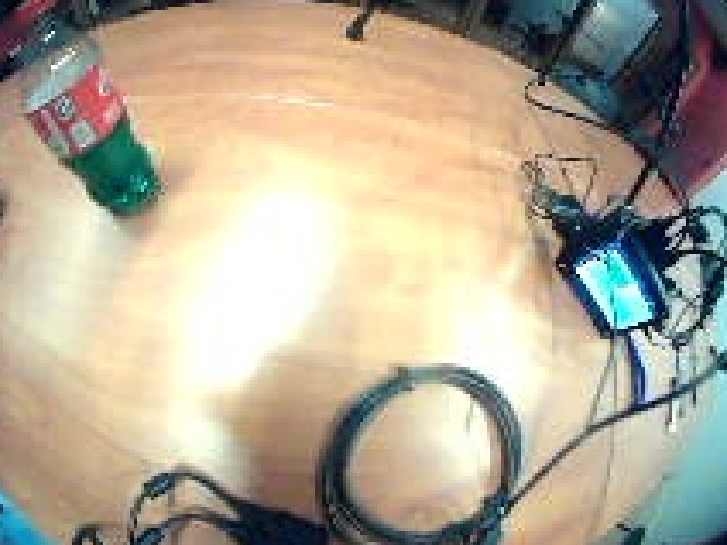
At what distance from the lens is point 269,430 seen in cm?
15.6

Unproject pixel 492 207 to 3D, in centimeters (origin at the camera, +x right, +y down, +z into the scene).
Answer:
(14.6, -7.3, 27.3)

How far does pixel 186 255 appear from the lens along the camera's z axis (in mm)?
190

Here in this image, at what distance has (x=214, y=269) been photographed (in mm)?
191

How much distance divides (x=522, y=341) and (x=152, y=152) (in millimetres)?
443

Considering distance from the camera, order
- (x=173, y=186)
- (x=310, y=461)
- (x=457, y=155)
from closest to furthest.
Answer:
(x=310, y=461), (x=173, y=186), (x=457, y=155)

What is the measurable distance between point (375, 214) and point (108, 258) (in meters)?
0.26

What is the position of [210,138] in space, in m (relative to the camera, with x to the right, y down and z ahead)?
(-0.171, -0.154, 0.243)

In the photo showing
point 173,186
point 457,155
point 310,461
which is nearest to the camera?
point 310,461

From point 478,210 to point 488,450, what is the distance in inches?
9.20

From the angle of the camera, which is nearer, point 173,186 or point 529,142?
point 173,186

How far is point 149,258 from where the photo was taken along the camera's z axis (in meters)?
0.18

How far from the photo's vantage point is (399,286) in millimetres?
216

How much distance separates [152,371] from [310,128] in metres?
0.29

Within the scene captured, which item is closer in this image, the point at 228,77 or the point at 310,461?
the point at 310,461

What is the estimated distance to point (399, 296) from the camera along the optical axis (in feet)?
0.70

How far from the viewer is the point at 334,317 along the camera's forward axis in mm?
196

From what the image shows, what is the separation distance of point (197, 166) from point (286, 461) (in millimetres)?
283

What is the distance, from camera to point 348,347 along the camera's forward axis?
0.621ft

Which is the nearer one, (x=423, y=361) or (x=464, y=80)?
(x=423, y=361)

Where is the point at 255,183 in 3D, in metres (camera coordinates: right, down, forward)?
(-0.103, -0.087, 0.229)

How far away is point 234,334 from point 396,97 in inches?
14.21

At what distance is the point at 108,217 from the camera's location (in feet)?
0.60
